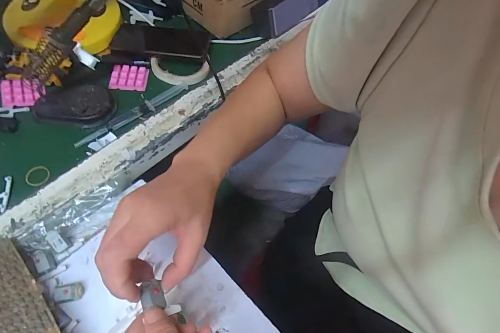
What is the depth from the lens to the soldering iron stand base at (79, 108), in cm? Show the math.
Opposite edges: (33, 114), (115, 100)
Physical size across the line of sight ≈ 12.6 cm
Size in pixels = √((115 - 33)² + (114 - 100)²) = 83 px
Focal length ≈ 280 px
Distance = focal length · physical size / size in pixels = 280 · 12.6 / 83 = 42.5 cm
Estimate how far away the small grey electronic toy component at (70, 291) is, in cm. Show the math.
Opposite edges: (52, 295), (84, 289)
Physical size across the line of sight ≈ 3.8 cm
Size in pixels = √((84 - 52)² + (295 - 289)²) = 33 px
Distance = focal length · physical size / size in pixels = 280 · 3.8 / 33 = 32.2 cm
